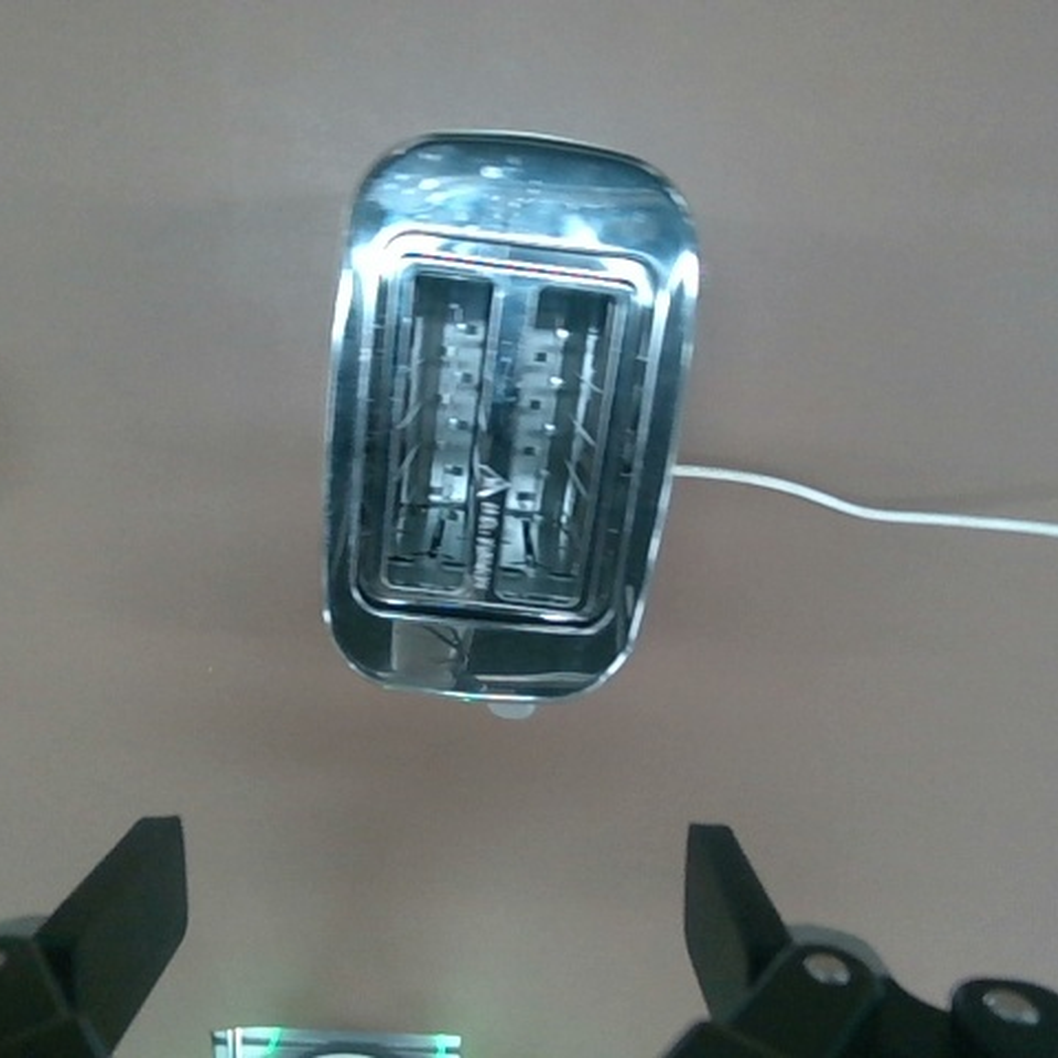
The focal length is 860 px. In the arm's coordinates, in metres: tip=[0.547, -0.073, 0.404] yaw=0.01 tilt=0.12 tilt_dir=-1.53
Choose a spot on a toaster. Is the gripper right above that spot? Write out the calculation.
Toaster: at (505, 519)
Where the gripper would land: (468, 546)
Error right in the picture ≈ 0.017 m
Error up in the picture ≈ 0.012 m
Picture right, in the arm's axes = (cos(yaw), sin(yaw)) = (cos(0.01), sin(0.01)) = (1.000, 0.010)
Picture up, in the arm's axes = (-sin(yaw), cos(yaw)) = (-0.010, 1.000)
Move = error right · picture right + error up · picture up = 0.017 · (1.000, 0.010) + 0.012 · (-0.010, 1.000) = (0.017, 0.012) m
Goal = tip + move = (0.547, -0.073) + (0.017, 0.012) = (0.564, -0.061) m
Distance to move = √(0.017² + 0.012²) = 0.021 m
Lined up (within 0.02 m)? 0.021 ≥ 0.02, so no
